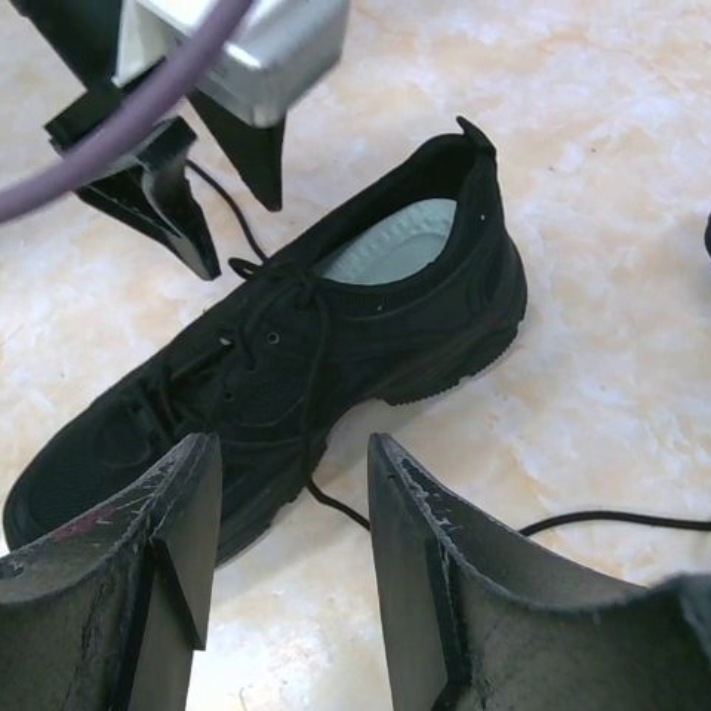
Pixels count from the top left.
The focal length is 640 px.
- Which way along the left-right axis of the frame is the shoe at (378, 311) from the hand?
1. left
2. right
- 2. right
- Which way in the frame, right or left, does the smooth pale insole at (396, 248) need to be nudged to align with the gripper?
1. left
2. right
- 1. left
